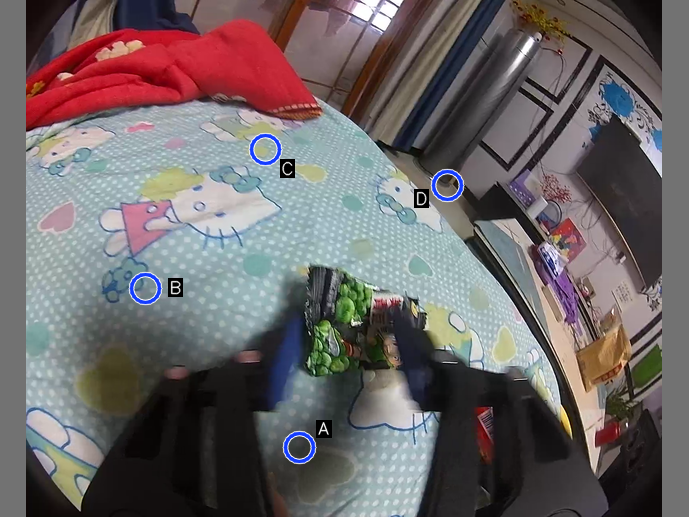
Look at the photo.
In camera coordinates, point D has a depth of 2206 mm.
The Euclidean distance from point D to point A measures 2486 mm.
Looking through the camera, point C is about 212 mm away.
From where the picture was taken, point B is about 90 mm away.
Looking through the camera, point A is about 81 mm away.
